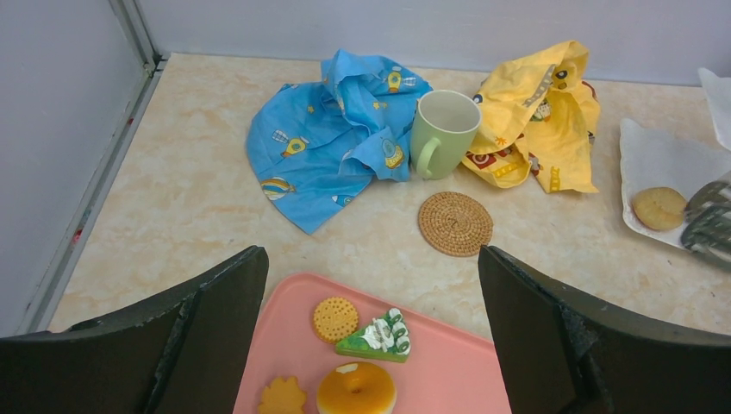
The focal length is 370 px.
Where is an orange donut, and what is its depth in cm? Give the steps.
Position in the image: (356, 392)
Edges: (319, 387), (395, 387)
Apparent span = 395 − 319 = 76 px
True span ≈ 6.6 cm
Distance = focal length × true span / apparent span = 370 × 6.6 / 76 = 32.1 cm
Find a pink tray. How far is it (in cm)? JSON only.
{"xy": [447, 379], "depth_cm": 37.3}
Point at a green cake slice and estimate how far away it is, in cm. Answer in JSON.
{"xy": [379, 342], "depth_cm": 35.1}
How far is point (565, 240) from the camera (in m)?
0.493
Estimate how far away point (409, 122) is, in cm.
58.4
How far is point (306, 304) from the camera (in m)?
0.401
